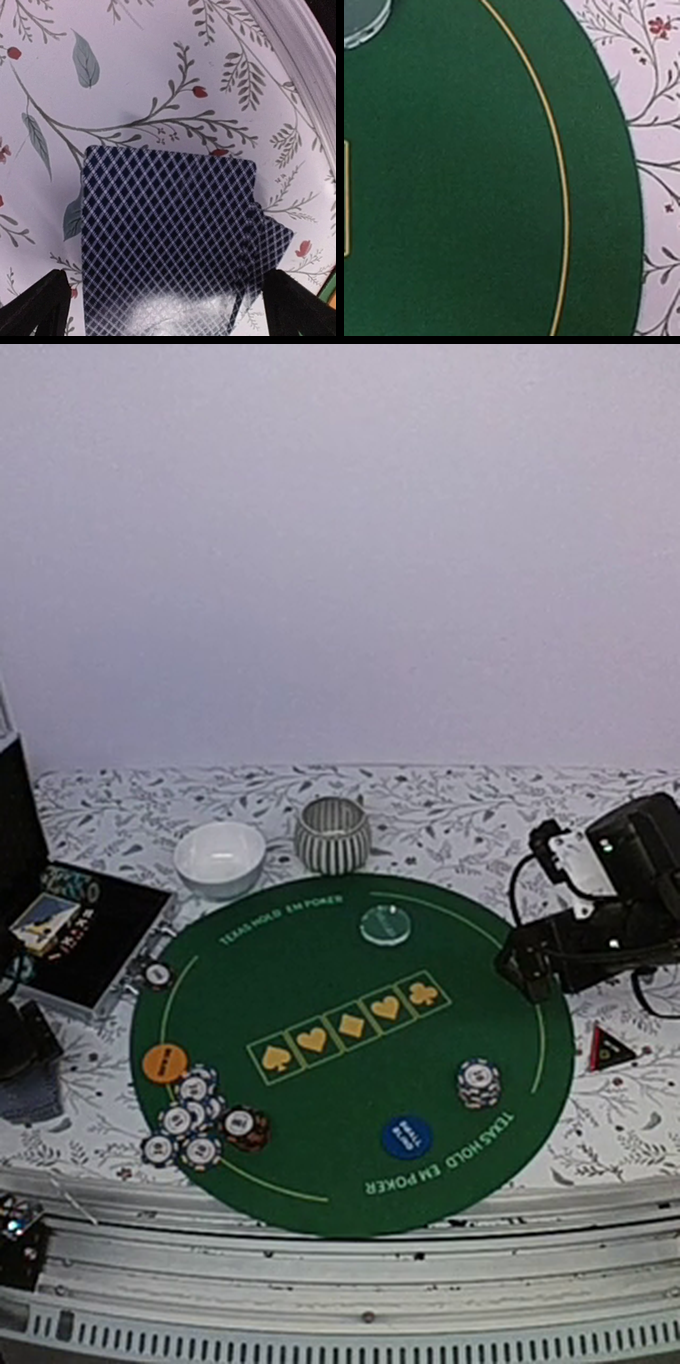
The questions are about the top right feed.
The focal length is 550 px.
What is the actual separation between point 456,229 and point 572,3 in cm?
13.7

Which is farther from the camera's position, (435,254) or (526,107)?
(526,107)

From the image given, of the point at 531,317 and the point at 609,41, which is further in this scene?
the point at 609,41

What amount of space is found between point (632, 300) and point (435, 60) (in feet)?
0.482

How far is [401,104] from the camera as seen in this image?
0.852 feet

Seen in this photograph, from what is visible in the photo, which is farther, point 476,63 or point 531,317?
point 476,63

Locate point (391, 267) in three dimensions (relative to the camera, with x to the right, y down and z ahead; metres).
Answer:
(-0.052, 0.043, 0.233)

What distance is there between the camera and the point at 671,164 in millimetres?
262

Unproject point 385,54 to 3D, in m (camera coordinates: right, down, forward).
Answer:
(-0.062, -0.057, 0.269)

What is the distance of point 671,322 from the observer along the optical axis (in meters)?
0.236

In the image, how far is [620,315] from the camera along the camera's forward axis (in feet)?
0.770

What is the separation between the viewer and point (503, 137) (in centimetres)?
25.8

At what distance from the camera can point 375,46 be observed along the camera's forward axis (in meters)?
0.270

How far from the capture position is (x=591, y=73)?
0.898 ft

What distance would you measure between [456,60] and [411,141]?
49 mm

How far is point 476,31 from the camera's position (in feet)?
0.908

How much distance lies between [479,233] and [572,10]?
130 mm

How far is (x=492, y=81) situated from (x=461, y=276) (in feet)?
0.312

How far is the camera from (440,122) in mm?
258

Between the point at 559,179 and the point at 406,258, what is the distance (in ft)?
0.254

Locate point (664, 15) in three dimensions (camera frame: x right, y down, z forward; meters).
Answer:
(0.086, -0.083, 0.292)
